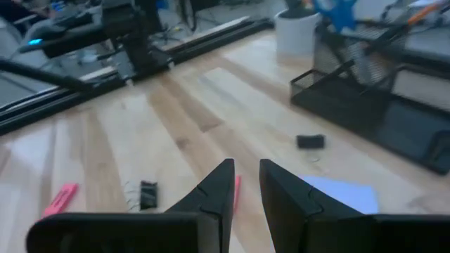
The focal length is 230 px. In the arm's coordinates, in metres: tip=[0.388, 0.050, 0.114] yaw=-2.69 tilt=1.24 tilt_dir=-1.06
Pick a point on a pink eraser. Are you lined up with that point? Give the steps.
Pink eraser: pixel (65, 196)
Where the gripper would land if lowered straight down: below the image
Gap right in the image ≈ -0.243 m
Gap up in the image ≈ 0.095 m
Image right, in the arm's axes = (cos(yaw), sin(yaw)) = (cos(-2.69), sin(-2.69)) = (-0.900, -0.436)
Image up, in the arm's axes = (-sin(yaw), cos(yaw)) = (0.436, -0.900)
Move = gap right × image right + gap up × image up = -0.243 × (-0.900, -0.436) + 0.095 × (0.436, -0.900) = (0.260, 0.020) m
New position = tip + move = (0.388, 0.050) + (0.260, 0.020) = (0.648, 0.070) m
Distance to move = √(0.260² + 0.020²) = 0.261 m
Lined up (within 0.02 m)? 0.261 ≥ 0.02, so no
